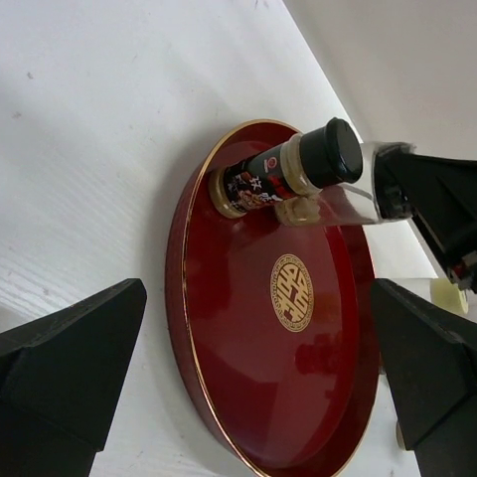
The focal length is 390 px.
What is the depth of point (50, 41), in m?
0.208
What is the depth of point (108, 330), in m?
0.122
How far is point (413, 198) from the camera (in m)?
0.249
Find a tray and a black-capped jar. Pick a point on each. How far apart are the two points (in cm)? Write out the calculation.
Tray: at (276, 348), depth: about 31.6 cm
Black-capped jar: at (316, 159), depth: about 23.4 cm
Difference across the image: about 13.8 cm
Depth difference = 31.6 - 23.4 = 8.2 cm
Straight-line distance = sqrt(difference across the image^2 + depth difference^2) = sqrt(13.8^2 + 8.2^2) = 16.1 cm
